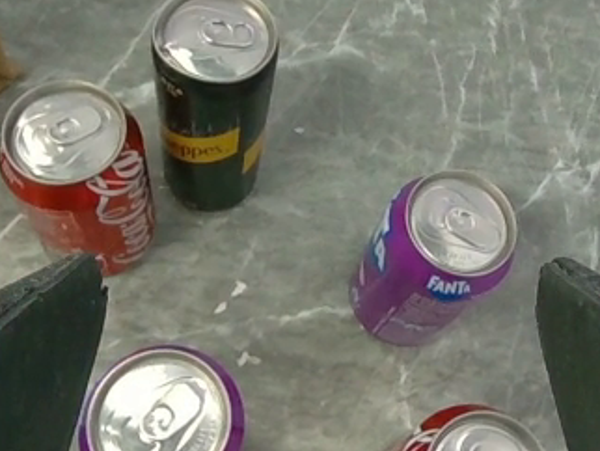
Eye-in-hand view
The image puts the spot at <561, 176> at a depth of 48.9 centimetres.
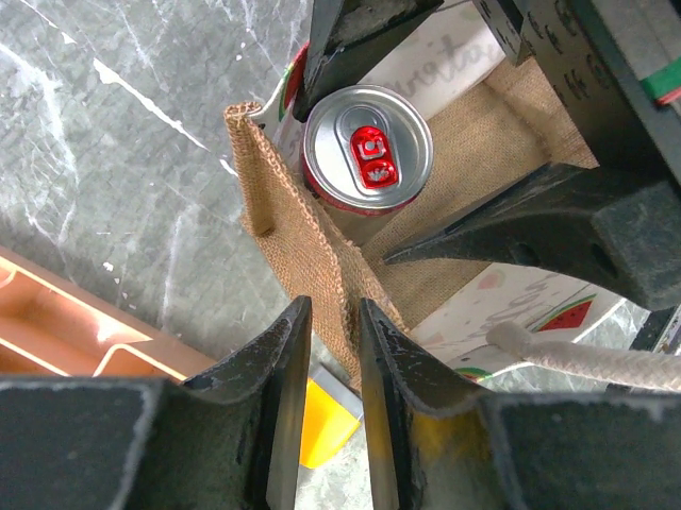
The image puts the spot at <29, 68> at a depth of 28.0 centimetres.
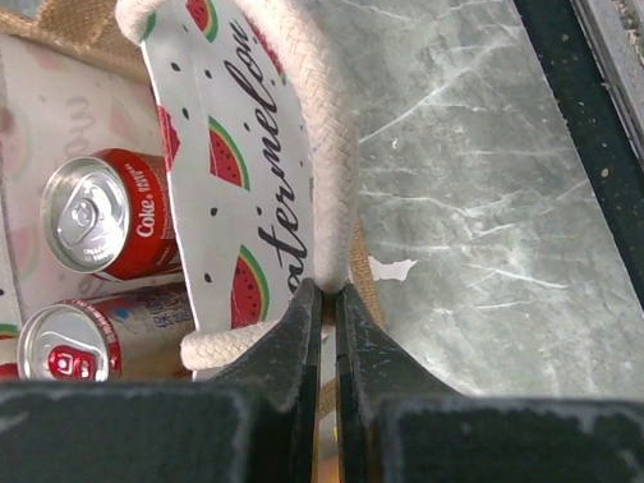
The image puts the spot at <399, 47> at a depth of 29.1 centimetres.
